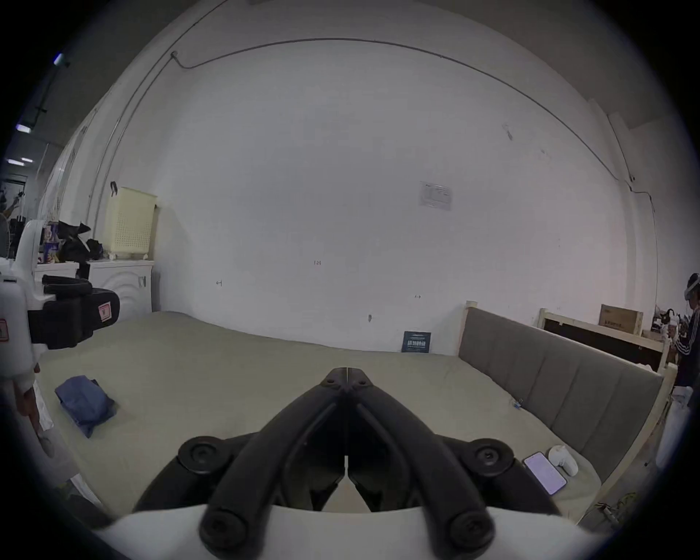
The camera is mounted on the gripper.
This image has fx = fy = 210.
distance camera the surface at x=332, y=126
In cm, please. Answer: Depth: 112.2cm.
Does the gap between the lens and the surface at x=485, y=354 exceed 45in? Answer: Nope
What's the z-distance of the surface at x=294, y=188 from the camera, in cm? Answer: The camera is 114.9cm from the surface at x=294, y=188.
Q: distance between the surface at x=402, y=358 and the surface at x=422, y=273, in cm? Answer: Somewhere around 50.7cm.
